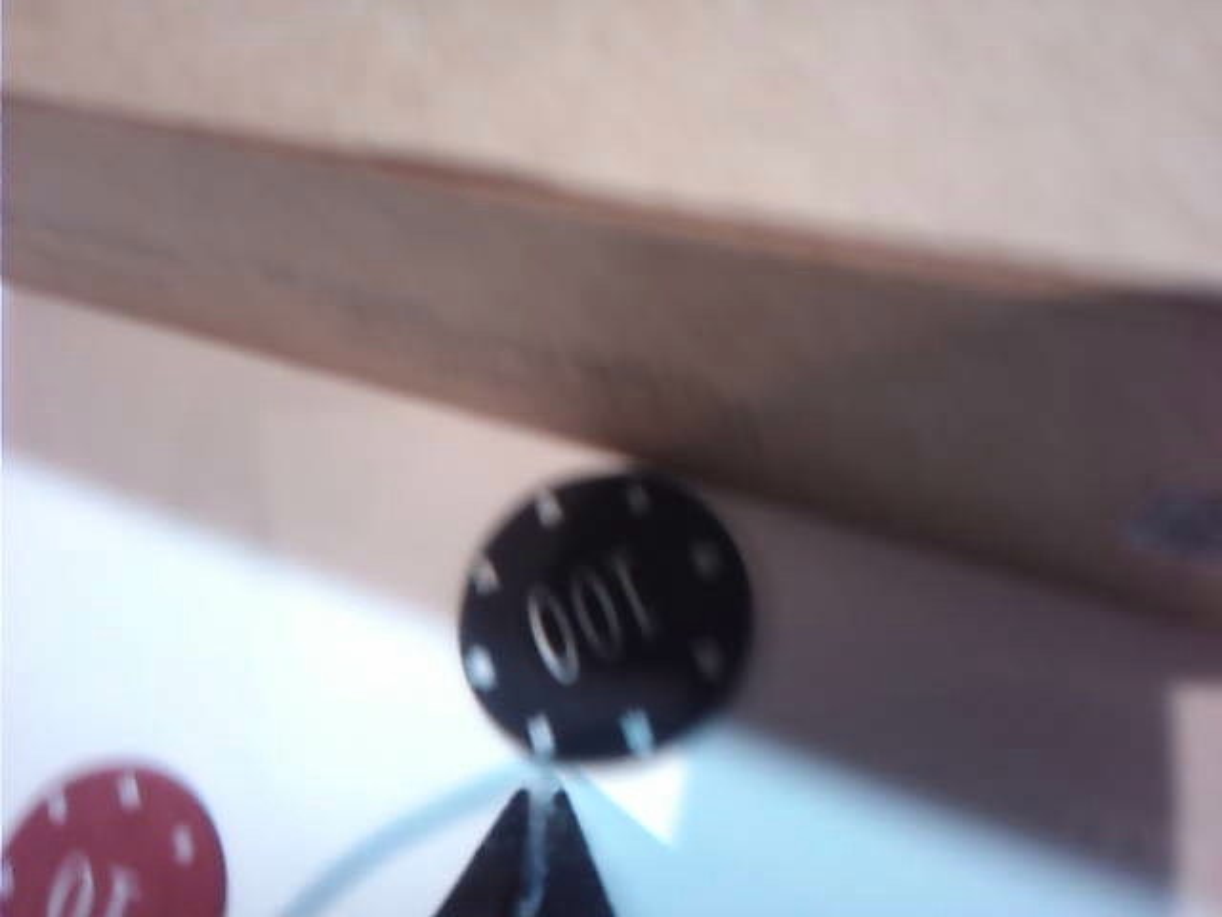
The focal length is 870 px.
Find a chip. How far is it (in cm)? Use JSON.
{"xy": [606, 614], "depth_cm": 10.9}
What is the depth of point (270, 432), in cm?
13.2
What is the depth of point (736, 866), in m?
0.10
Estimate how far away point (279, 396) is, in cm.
13.4
